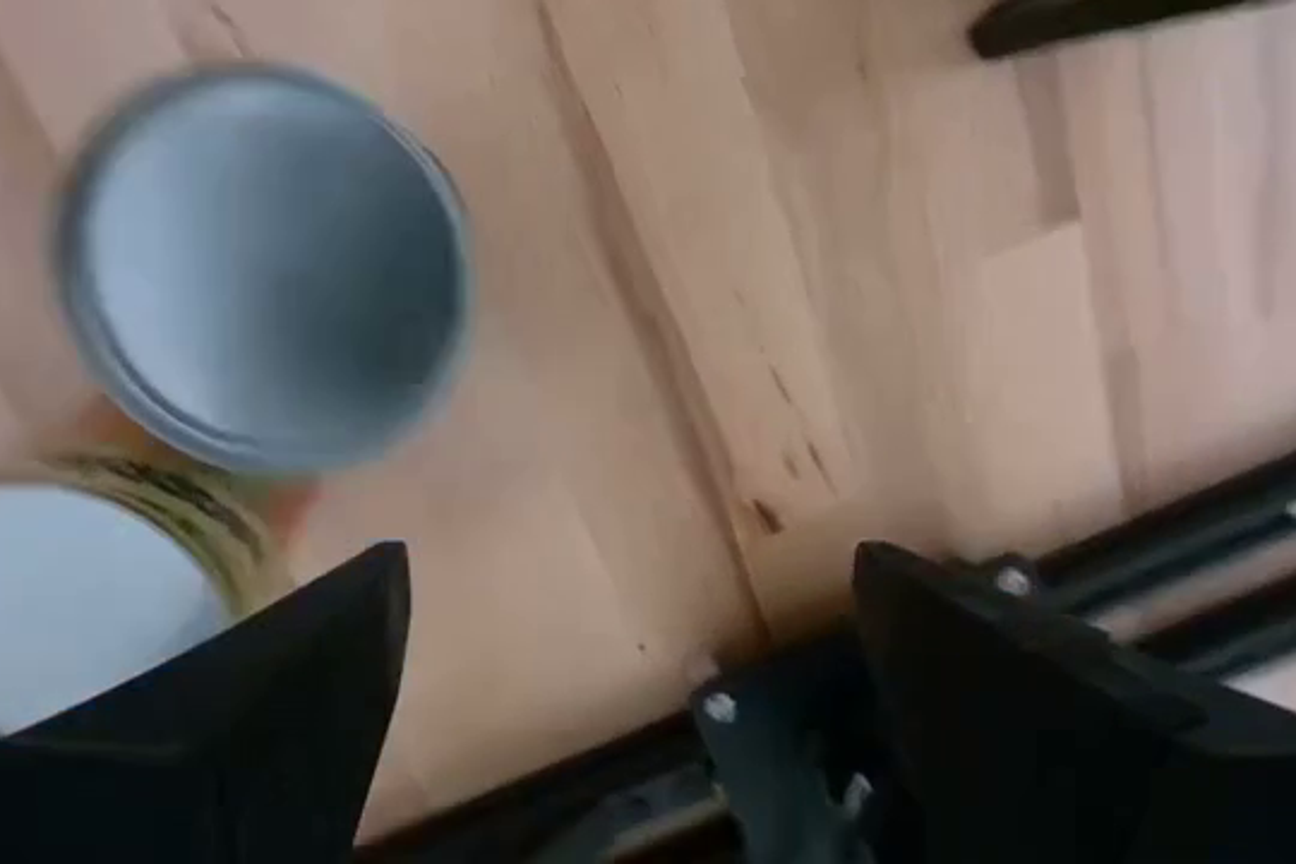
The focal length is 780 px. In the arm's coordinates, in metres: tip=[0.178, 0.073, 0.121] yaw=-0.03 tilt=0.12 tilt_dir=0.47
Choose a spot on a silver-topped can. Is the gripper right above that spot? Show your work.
Silver-topped can: pixel (267, 267)
Going straight down, the gripper lands at: (560, 367)
Gap right in the image: about -0.053 m
Gap up in the image: about 0.039 m
Image right, in the arm's axes = (cos(yaw), sin(yaw)) = (cos(-0.03), sin(-0.03)) = (1.000, -0.030)
Image up, in the arm's axes = (-sin(yaw), cos(yaw)) = (0.030, 1.000)
Move = gap right * image right + gap up * image up = -0.053 * (1.000, -0.030) + 0.039 * (0.030, 1.000) = (-0.052, 0.041) m
Goal = tip + move = (0.178, 0.073) + (-0.052, 0.041) = (0.126, 0.114) m
Distance to move = sqrt((-0.052)^2 + 0.041^2) = 0.066 m
Lined up (within 0.02 m)? 0.066 >= 0.02, so no
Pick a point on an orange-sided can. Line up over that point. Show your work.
Orange-sided can: pixel (37, 603)
Going straight down, the gripper lands at: (560, 367)
Gap right in the image: about -0.096 m
Gap up in the image: about -0.014 m
Image right, in the arm's axes = (cos(yaw), sin(yaw)) = (cos(-0.03), sin(-0.03)) = (1.000, -0.030)
Image up, in the arm's axes = (-sin(yaw), cos(yaw)) = (0.030, 1.000)
Move = gap right * image right + gap up * image up = -0.096 * (1.000, -0.030) + (-0.014) * (0.030, 1.000) = (-0.096, -0.011) m
Goal = tip + move = (0.178, 0.073) + (-0.096, -0.011) = (0.082, 0.062) m
Distance to move = sqrt((-0.096)^2 + (-0.011)^2) = 0.097 m
Lined up before the move (within 0.02 m)? 0.097 >= 0.02, so no
